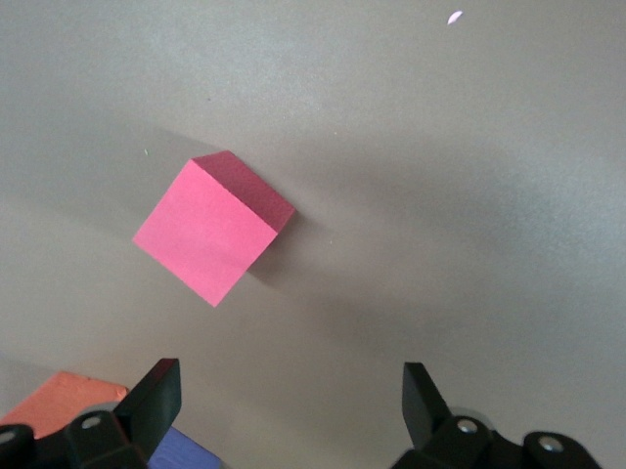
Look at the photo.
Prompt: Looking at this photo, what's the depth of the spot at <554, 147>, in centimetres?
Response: 23.0 centimetres

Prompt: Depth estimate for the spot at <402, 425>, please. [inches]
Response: 11.8 inches

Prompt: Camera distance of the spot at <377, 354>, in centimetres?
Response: 28.3 centimetres

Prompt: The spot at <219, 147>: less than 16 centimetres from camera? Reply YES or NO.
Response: NO

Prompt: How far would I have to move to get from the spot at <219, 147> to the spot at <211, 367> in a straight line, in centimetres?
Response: 17.2 centimetres

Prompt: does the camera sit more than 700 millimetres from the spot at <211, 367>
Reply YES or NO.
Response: NO

